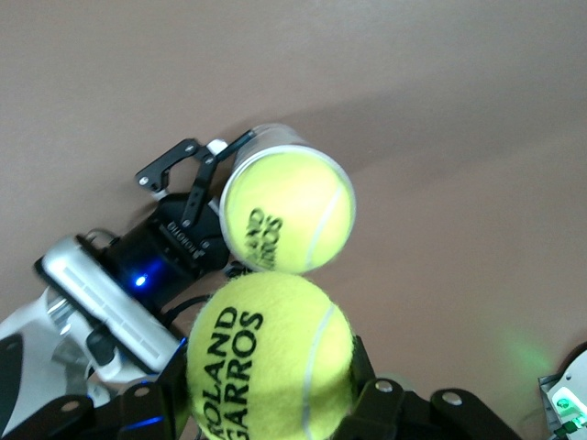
pixel (320, 25) depth beyond pixel (164, 161): 64 mm
camera-to-pixel (334, 132) distance: 394 mm
camera-nearest of pixel (289, 264) and pixel (142, 96): pixel (289, 264)
pixel (490, 414) depth: 96 mm
pixel (289, 264) / pixel (320, 25) distance: 275 mm
